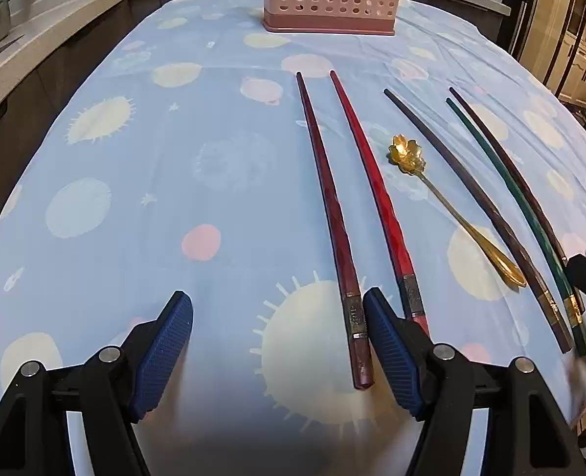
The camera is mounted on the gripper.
- What distance is the spot at pixel <472, 9> from the camera at?
- 697 mm
- What distance is the spot at pixel <126, 351> from the camera at?
- 77 mm
- What distance is the spot at pixel <111, 160> from the camera at?
- 170 mm
- What distance is the spot at pixel <253, 5> from the camera at?
- 382 mm
